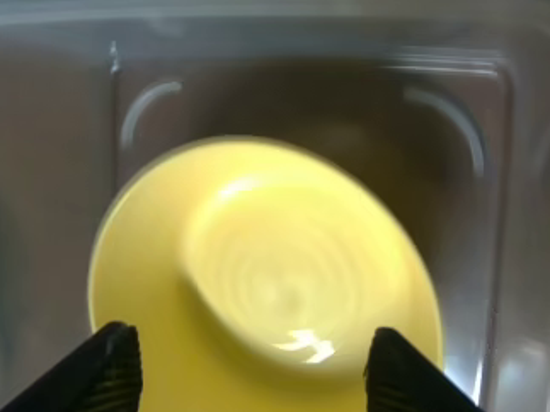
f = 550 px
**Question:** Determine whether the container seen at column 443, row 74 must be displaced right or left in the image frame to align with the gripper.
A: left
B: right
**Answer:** A

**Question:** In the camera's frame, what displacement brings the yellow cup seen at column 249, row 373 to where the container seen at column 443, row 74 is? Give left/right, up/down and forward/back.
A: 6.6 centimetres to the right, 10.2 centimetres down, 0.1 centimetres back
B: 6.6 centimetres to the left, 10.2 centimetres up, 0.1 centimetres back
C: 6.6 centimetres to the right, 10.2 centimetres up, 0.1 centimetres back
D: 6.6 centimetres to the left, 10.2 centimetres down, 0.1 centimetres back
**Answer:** C

